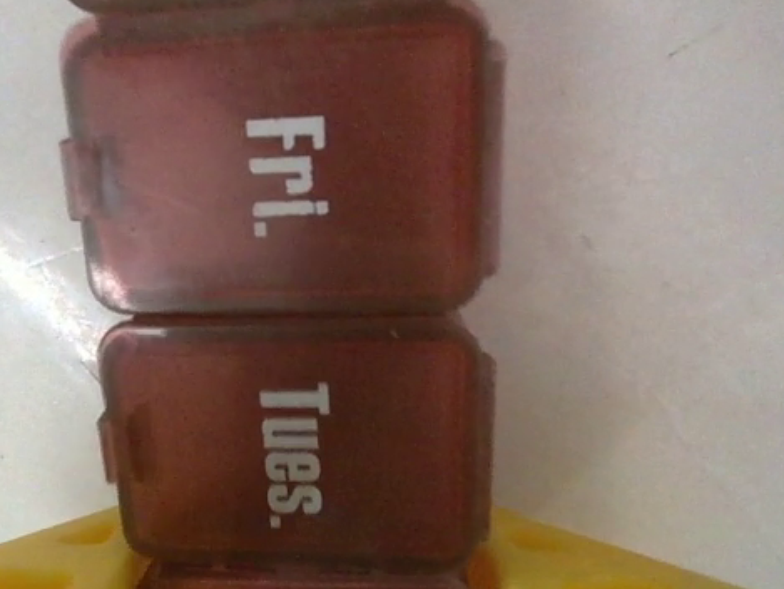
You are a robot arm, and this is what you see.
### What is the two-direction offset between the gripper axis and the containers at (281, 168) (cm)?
Left 0.3cm; up 5.6cm.

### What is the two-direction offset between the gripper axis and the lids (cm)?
Left 2.3cm; up 5.4cm.

